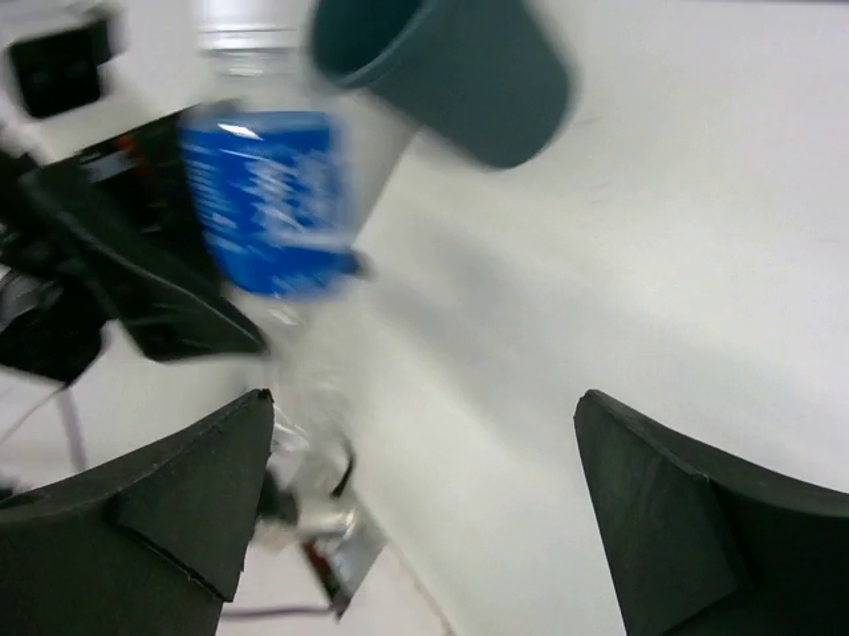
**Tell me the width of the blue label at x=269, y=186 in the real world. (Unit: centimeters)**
6.0 cm.

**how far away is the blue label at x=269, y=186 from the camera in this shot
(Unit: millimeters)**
202 mm.

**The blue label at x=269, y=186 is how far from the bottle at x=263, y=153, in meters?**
0.012 m.

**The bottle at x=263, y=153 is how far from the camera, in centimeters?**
19.7 cm.

